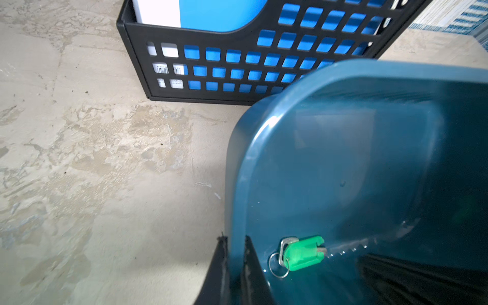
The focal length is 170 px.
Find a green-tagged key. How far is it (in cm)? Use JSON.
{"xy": [304, 254], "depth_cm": 15.9}
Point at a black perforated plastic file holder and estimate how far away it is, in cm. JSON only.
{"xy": [300, 35], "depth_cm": 15.5}
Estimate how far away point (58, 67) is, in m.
0.22
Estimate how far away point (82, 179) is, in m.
0.17
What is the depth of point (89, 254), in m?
0.15
